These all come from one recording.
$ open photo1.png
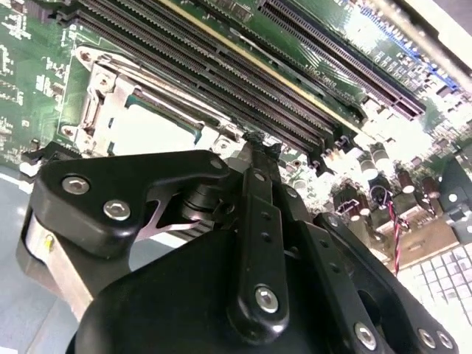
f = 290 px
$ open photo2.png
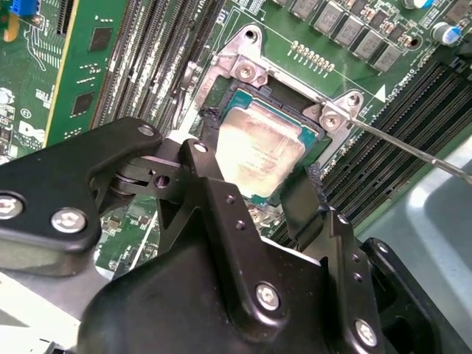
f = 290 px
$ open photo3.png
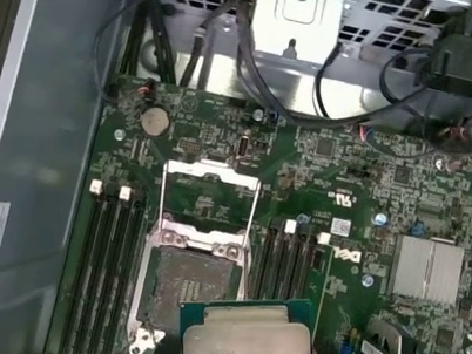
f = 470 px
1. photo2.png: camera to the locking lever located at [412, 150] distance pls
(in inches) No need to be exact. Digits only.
4
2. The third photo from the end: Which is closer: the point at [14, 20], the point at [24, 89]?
point at [14, 20]
